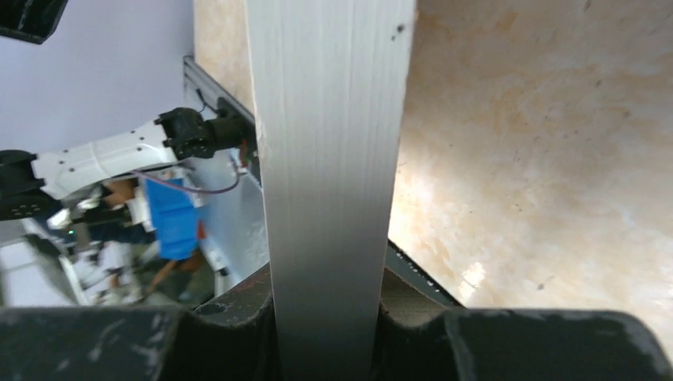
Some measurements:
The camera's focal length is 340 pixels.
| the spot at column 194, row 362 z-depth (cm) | 5 |
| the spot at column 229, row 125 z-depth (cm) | 67 |
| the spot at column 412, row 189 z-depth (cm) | 41 |
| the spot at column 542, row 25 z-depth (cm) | 27 |
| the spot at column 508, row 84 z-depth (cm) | 30 |
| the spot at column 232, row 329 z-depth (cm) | 6 |
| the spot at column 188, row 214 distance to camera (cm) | 105 |
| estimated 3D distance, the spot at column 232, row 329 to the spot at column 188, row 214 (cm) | 108 |
